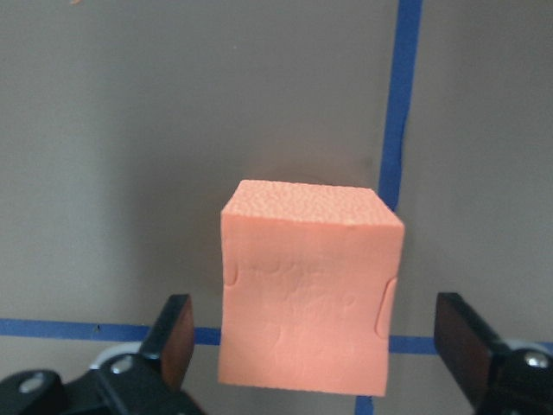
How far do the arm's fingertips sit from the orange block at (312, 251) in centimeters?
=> 3.8
